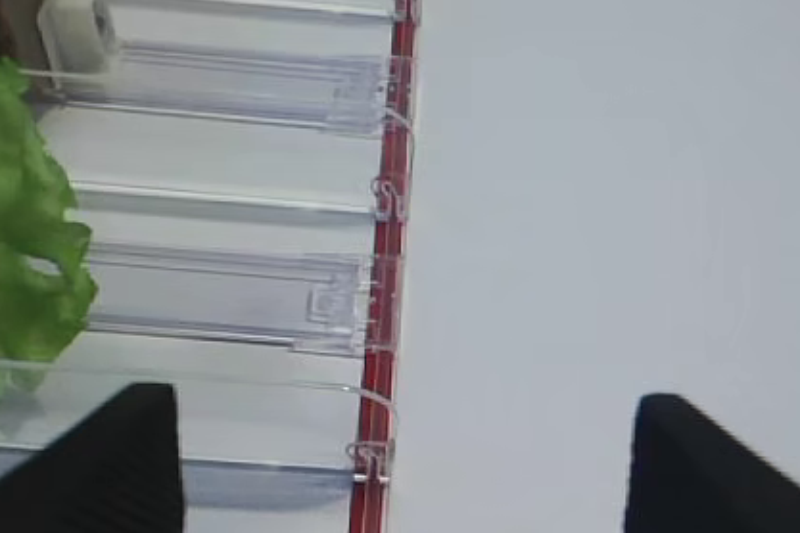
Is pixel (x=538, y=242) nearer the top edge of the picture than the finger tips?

Yes

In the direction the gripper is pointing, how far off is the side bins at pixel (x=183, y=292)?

About 20.0 centimetres

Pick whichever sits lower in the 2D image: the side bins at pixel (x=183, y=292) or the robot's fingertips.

The robot's fingertips

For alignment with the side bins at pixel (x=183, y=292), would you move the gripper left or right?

Left

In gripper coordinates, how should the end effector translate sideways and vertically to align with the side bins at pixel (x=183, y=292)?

Left: 8.2 centimetres, down: 7.1 centimetres

